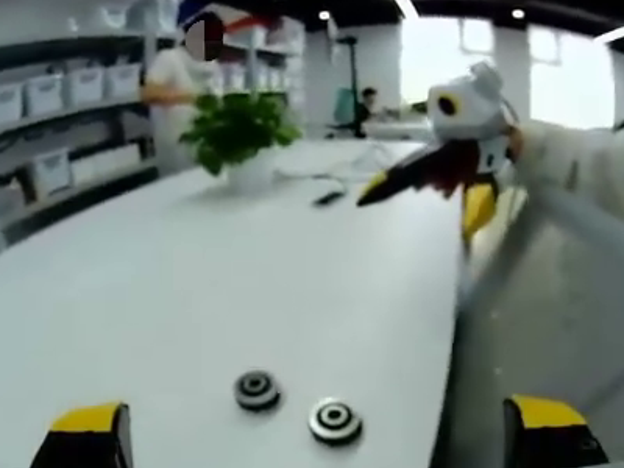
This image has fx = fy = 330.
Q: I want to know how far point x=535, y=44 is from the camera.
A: 365.1 centimetres.
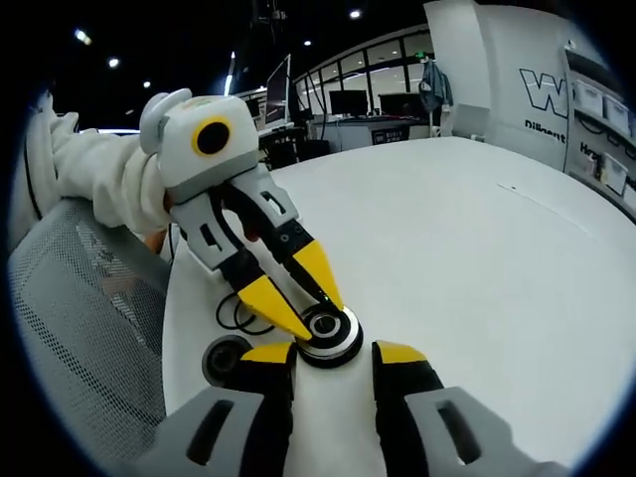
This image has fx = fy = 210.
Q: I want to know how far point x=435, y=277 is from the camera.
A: 16.7 centimetres.
